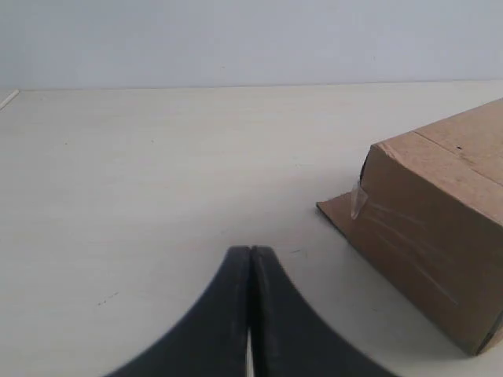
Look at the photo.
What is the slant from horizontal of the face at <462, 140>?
1°.
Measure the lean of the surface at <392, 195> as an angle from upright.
5°.
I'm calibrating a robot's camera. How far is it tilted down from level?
38°.
